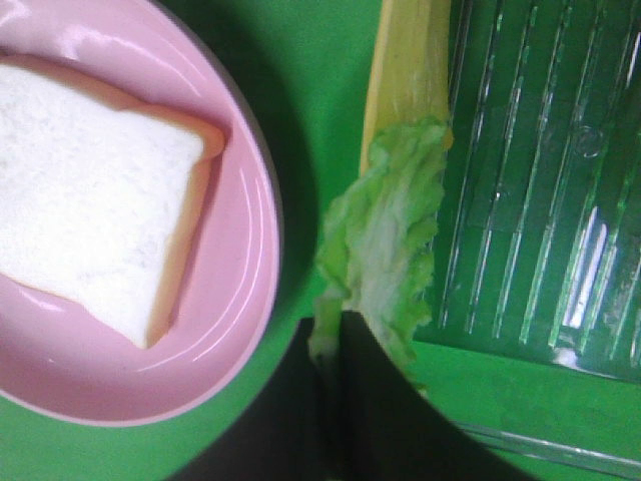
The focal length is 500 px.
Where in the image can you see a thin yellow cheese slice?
(406, 60)

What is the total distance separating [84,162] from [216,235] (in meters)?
0.06

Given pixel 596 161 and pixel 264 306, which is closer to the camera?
pixel 596 161

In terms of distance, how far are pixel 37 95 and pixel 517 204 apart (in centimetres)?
20.3

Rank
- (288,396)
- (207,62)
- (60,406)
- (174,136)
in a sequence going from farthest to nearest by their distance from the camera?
(60,406) → (174,136) → (207,62) → (288,396)

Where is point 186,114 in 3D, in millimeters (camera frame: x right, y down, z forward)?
(-56, -45, 211)

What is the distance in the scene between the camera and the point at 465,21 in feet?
0.61

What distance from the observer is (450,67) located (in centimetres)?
19.2

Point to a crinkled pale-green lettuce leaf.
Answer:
[387, 229]

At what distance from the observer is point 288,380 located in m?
0.09

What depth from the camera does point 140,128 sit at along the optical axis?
20.5 cm

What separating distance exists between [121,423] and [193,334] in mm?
53

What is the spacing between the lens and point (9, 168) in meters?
0.23

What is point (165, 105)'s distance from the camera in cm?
21.4

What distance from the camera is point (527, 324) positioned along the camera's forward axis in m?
0.21

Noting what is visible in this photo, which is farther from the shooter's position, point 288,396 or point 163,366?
point 163,366

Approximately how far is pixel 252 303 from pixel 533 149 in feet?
0.43

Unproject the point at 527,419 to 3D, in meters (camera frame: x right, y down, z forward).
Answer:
(0.093, 0.088, 0.226)

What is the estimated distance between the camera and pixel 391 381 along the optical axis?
87mm

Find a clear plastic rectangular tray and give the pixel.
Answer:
[542,200]
